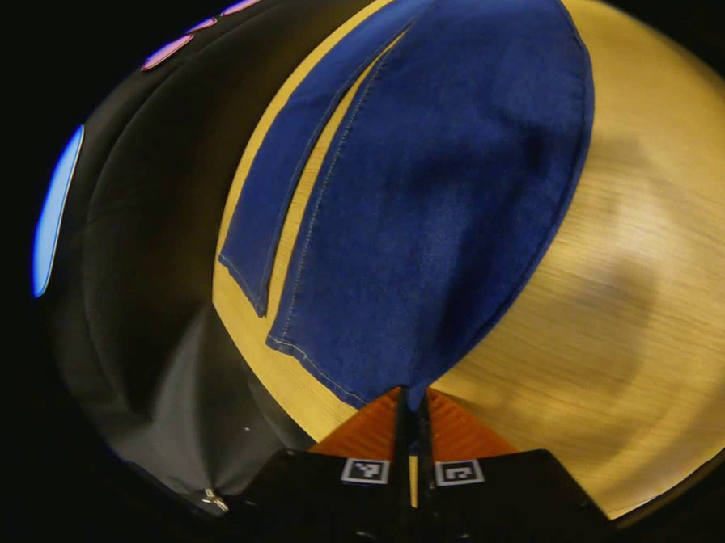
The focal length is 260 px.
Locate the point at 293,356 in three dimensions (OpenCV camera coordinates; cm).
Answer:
(-7.3, 9.5, 24.2)

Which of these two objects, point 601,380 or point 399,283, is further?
point 399,283

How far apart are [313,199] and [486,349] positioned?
18.5 cm

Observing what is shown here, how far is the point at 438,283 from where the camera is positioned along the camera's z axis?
0.132 metres

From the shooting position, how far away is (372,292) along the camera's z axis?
0.542 ft

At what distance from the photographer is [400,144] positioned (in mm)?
149

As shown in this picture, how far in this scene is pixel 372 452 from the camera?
0.238ft

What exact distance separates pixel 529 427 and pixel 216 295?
535 millimetres

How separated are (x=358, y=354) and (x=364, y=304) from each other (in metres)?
0.042

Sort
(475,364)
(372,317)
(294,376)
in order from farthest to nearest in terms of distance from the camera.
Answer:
(294,376)
(372,317)
(475,364)

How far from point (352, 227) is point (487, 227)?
0.094 metres

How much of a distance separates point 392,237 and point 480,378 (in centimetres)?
10.5

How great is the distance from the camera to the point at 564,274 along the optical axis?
0.089 m

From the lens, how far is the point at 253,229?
0.314 metres

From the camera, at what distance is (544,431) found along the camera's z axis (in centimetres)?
8.6

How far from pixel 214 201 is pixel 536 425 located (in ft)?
1.826

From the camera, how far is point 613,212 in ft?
0.229

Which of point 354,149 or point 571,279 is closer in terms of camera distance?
point 571,279

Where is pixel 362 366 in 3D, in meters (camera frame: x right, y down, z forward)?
(-0.003, 0.075, 0.172)

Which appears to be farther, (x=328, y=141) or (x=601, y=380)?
(x=328, y=141)

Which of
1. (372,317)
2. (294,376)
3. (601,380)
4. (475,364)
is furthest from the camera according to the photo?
(294,376)

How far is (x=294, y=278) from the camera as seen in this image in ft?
0.759

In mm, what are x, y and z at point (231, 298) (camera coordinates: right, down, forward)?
(-225, 49, 397)
